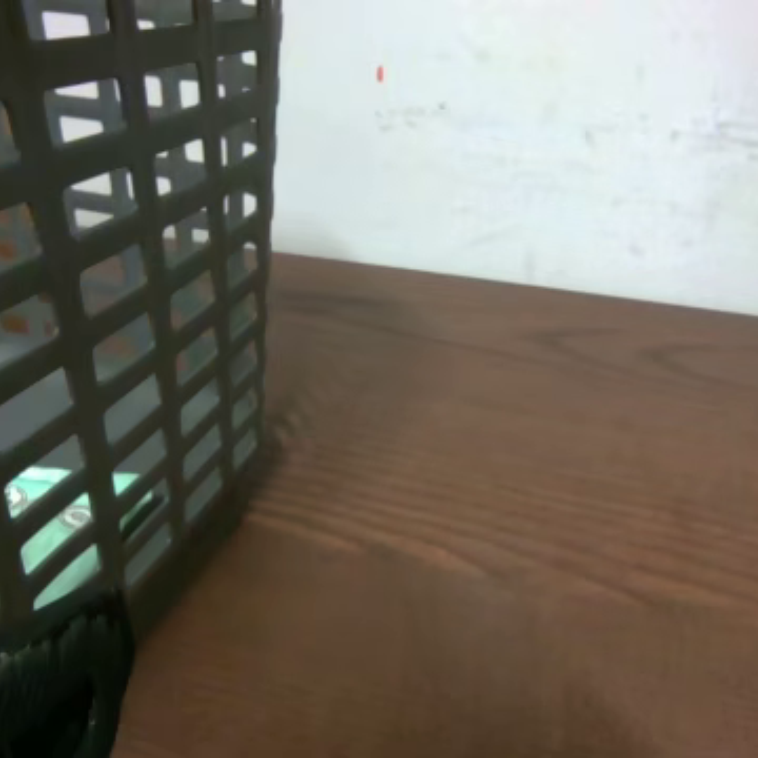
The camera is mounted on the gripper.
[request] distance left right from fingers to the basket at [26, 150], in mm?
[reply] Maybe 91 millimetres to the left.
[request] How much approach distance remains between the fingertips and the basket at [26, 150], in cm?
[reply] Roughly 8.1 centimetres.
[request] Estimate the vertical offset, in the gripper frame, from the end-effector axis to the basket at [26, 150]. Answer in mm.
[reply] It's 52 millimetres up.
